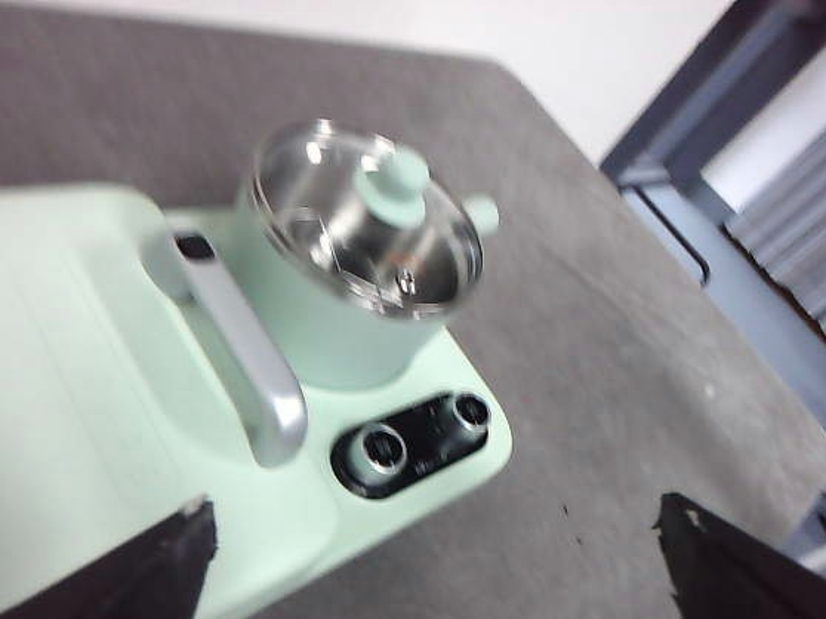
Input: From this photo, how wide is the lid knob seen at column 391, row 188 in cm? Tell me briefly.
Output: Looks like 4.1 centimeters.
